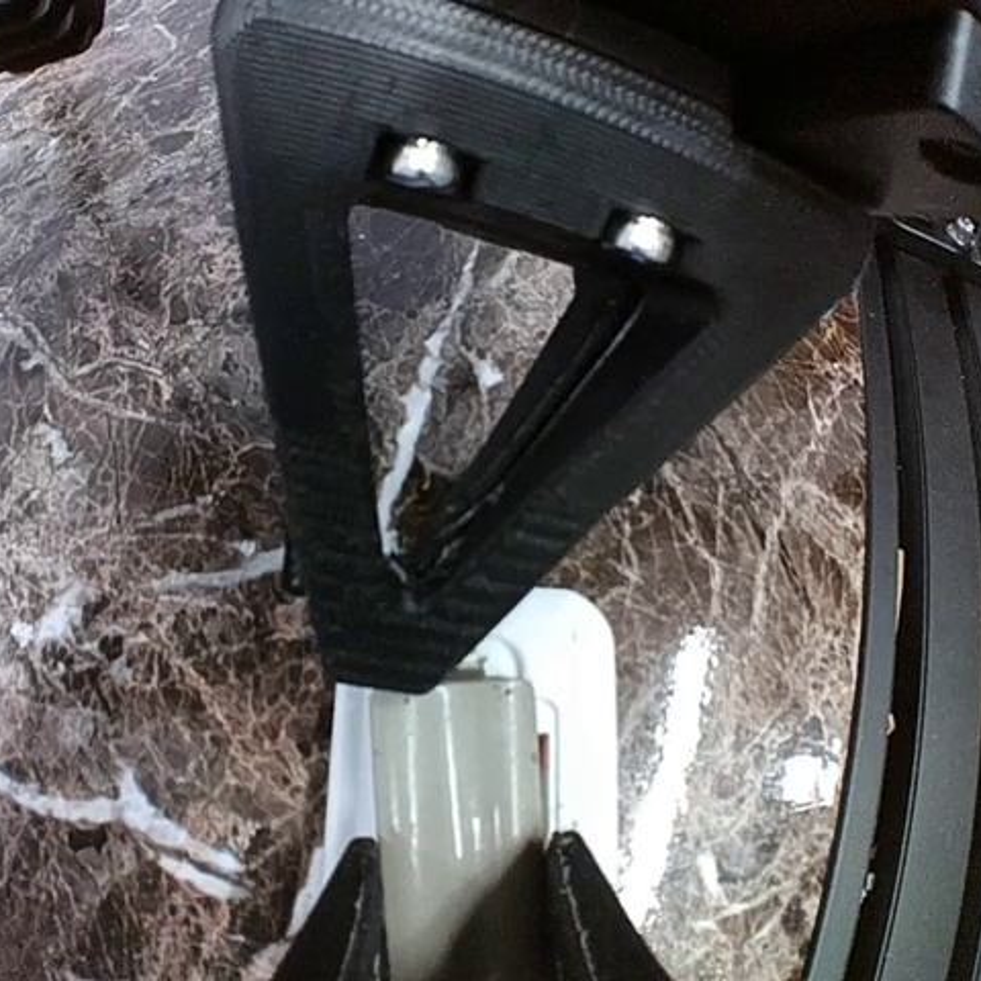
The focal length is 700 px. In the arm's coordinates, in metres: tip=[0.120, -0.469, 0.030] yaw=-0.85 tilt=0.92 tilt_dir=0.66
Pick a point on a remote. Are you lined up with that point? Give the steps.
Remote: pixel (575, 685)
Where the gripper would land if it went straight down: (467, 864)
Gap right in the picture ≈ 0.021 m
Gap up in the picture ≈ 0.030 m
Picture right, in the arm's axes = (cos(yaw), sin(yaw)) = (cos(-0.85), sin(-0.85)) = (0.660, -0.751)
Picture up, in the arm's axes = (-sin(yaw), cos(yaw)) = (0.751, 0.660)
Move = gap right * picture right + gap up * picture up = 0.021 * (0.660, -0.751) + 0.030 * (0.751, 0.660) = (0.036, 0.004) m
New position = tip + move = (0.120, -0.469) + (0.036, 0.004) = (0.156, -0.465) m
Length of the move = sqrt(0.036^2 + 0.004^2) = 0.036 m
Lined up (within 0.02 m)? 0.036 >= 0.02, so no
